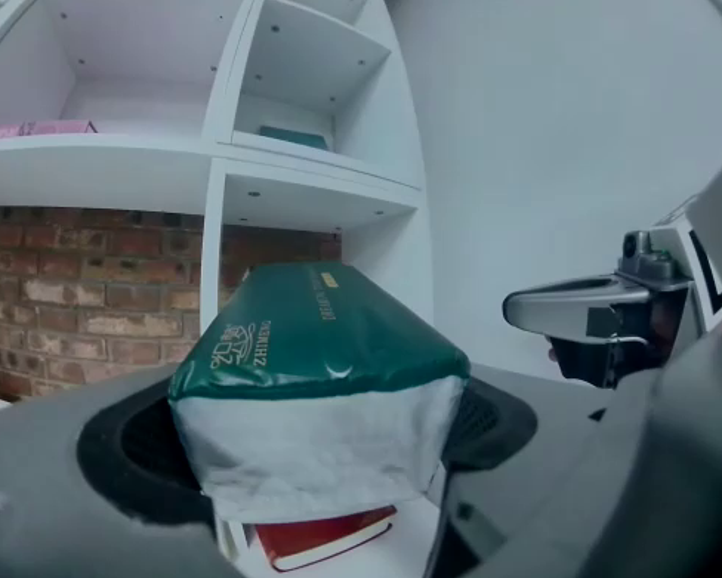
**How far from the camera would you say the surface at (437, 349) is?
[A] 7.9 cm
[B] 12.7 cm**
[A]

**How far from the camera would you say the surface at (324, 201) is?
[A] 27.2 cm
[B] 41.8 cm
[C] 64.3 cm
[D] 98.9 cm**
[A]

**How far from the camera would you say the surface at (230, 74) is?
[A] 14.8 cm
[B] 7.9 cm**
[A]

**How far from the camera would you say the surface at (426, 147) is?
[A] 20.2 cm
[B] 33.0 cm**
[B]

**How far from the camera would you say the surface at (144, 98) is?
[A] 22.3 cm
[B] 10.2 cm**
[A]

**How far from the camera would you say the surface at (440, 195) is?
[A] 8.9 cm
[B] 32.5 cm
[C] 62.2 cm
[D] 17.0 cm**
[B]

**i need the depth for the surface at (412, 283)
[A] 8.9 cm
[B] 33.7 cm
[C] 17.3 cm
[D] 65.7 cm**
[B]

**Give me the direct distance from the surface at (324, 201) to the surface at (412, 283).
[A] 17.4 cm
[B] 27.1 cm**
[A]

